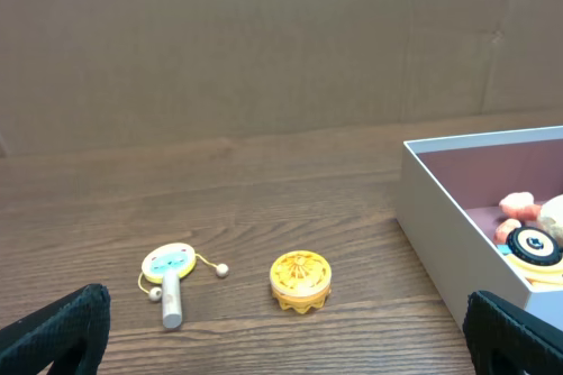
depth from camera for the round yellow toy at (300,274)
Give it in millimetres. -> 305 millimetres, roughly.
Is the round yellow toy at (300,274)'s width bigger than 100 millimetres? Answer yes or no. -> No
